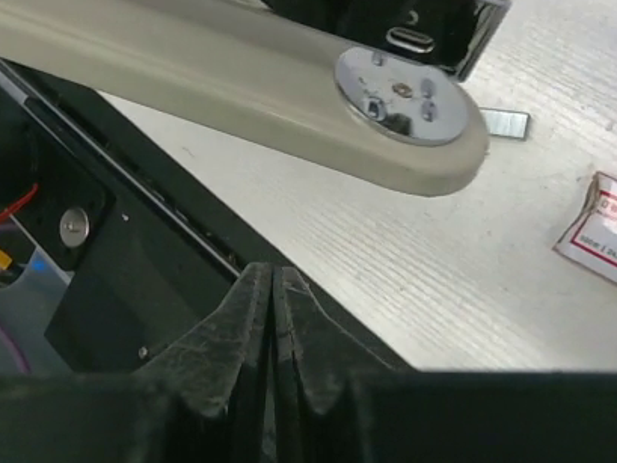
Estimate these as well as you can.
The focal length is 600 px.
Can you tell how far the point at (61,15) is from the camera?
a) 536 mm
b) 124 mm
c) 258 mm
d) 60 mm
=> b
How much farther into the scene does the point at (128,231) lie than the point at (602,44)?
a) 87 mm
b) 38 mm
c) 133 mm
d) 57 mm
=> c
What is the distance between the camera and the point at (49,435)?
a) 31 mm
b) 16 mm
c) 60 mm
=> a
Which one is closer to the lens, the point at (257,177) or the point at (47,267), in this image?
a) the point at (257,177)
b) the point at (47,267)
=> a
